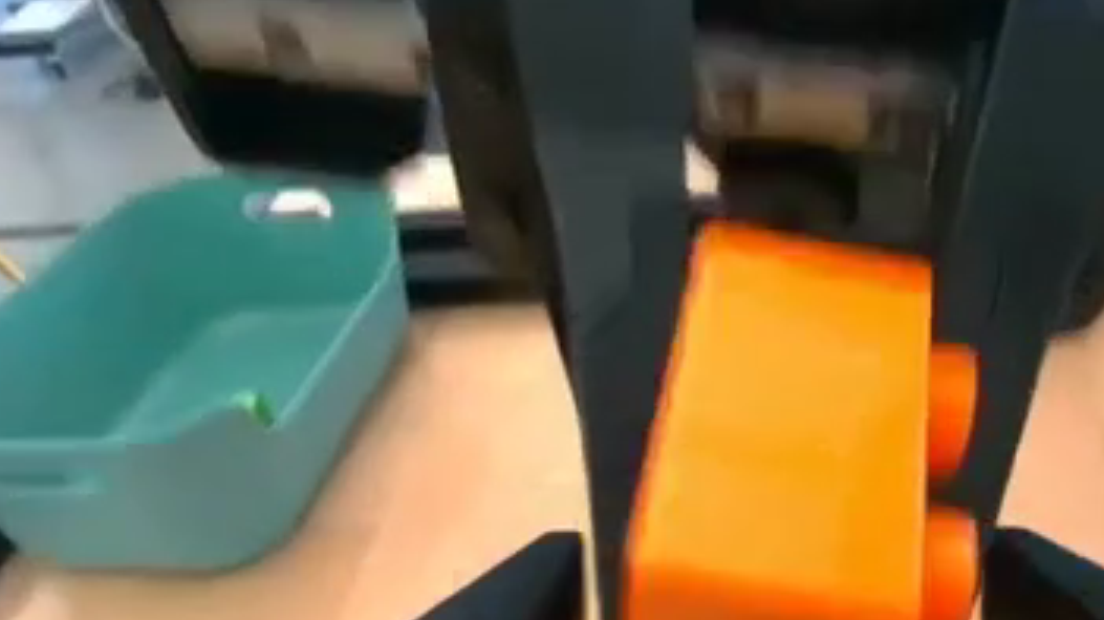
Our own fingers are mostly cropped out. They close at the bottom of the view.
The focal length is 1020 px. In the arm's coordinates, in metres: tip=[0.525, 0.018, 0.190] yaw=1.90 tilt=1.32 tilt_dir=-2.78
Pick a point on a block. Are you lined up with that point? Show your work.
Block: pixel (781, 520)
Where the gripper would land if lowered straight down: (781, 594)
Offset right in the picture ~ 0.000 m
Offset up in the picture ~ -0.028 m (measured parallel to the ground, though from here the point appears above the landing spot)
Picture right, in the arm's axes = (cos(yaw), sin(yaw)) = (cos(1.90), sin(1.90)) = (-0.323, 0.946)
Picture up, in the arm's axes = (-sin(yaw), cos(yaw)) = (-0.946, -0.323)
Move = offset right * picture right + offset up * picture up = 0.000 * (-0.323, 0.946) + (-0.028) * (-0.946, -0.323) = (0.026, 0.009) m
New position = tip + move = (0.525, 0.018) + (0.026, 0.009) = (0.551, 0.027) m
Distance to move = sqrt(0.026**2 + 0.009**2) = 0.028 m
Lined up (within 0.02 m)? 0.028 >= 0.02, so no
